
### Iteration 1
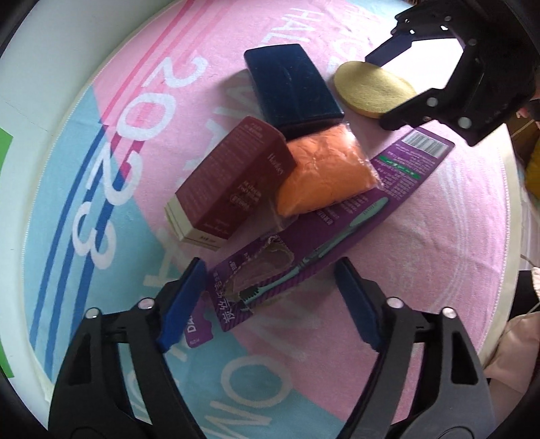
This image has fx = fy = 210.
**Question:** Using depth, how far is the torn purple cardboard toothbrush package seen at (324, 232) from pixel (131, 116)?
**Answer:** 19.3cm

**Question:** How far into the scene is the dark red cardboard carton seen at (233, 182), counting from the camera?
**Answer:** 8.9cm


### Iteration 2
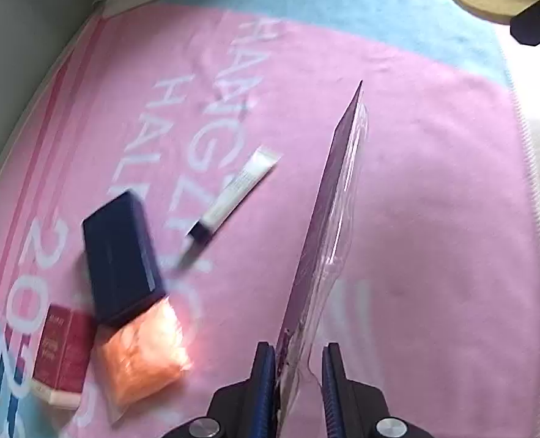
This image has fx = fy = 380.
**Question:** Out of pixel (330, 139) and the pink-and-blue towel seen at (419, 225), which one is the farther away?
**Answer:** pixel (330, 139)

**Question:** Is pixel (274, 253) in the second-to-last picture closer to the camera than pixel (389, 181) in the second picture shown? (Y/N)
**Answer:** Y

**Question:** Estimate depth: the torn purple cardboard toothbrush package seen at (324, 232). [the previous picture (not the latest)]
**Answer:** 10.8cm

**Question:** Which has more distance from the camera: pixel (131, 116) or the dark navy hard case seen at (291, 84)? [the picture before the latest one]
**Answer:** pixel (131, 116)

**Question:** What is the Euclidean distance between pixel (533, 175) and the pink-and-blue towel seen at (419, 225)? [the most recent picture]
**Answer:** 8.6cm

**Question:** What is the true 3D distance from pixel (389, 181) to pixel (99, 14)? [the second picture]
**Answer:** 59.2cm

